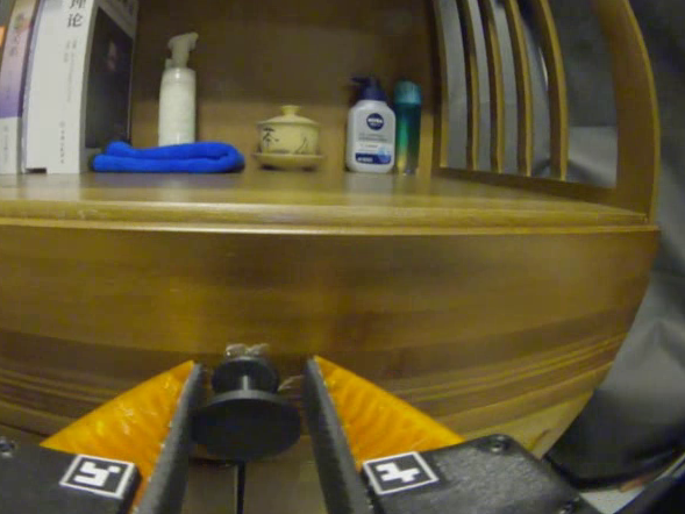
Q1. Is the point at 569,264 nearer than 8 cm to the camera or not? Yes or no?
A1. no

Q2. Estimate the camera's range to the point at 113,241. A rough figure will do.
A2. Estimated at 12 cm.

Q3. please estimate depth for the point at 256,93
A rough figure will do.
A3. Approximately 43 cm.

Q4. Need to know how much deeper the point at 201,178 is than the point at 423,238. A rough figure will do.
A4. Estimated 11 cm.

Q5. How far back from the lens is the point at 372,20? A rough figure will do.
A5. It's about 43 cm away.

Q6. distance from the point at 569,264 to the point at 372,20? A rough figure will do.
A6. approx 47 cm

Q7. Along the viewing direction, how far away is the point at 61,287? A rough figure will do.
A7. That's 12 cm.

Q8. For the log: distance between the point at 423,238 and the point at 61,287? A rough figure will do.
A8. Approximately 15 cm.

